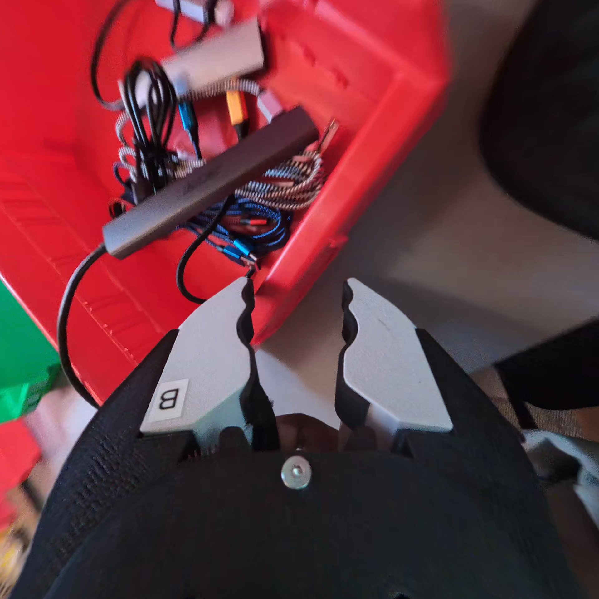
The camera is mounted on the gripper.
Q: Along the viewing direction, how far away is the surface at column 22, row 259?
A: about 6.9 inches
Q: The surface at column 208, row 415 vs the surface at column 358, row 188: is the first one farther from the camera? Return a boolean.
A: false
Q: Distance of the surface at column 244, row 526 from the lens?
A: about 1.7 inches
Q: is the surface at column 499, row 43 more distant from the lens than the surface at column 331, row 284
Return a boolean.
A: false
Q: how far away is the surface at column 101, row 80 from the camera in this shot
A: about 8.3 inches
